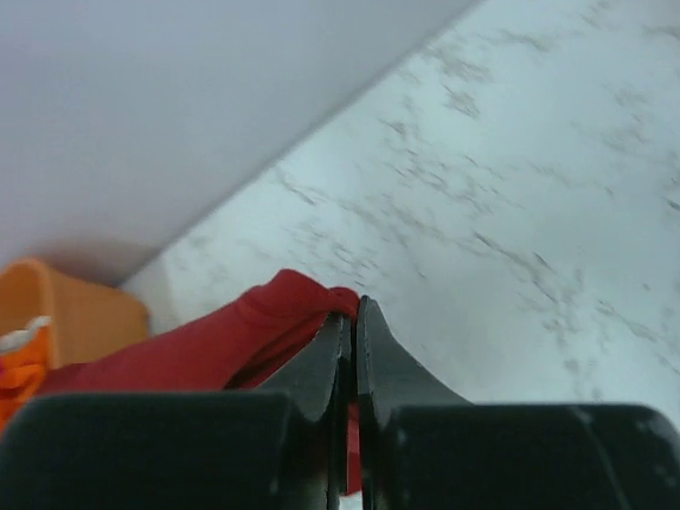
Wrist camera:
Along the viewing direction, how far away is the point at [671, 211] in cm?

41.0 cm

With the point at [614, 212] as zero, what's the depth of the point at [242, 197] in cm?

24.2 cm

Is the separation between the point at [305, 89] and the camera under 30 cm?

no

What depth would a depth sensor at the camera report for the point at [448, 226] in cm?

51.2 cm

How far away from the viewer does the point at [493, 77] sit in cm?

53.2 cm

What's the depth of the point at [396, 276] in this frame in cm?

52.7 cm

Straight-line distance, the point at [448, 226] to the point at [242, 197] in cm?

31.2 cm

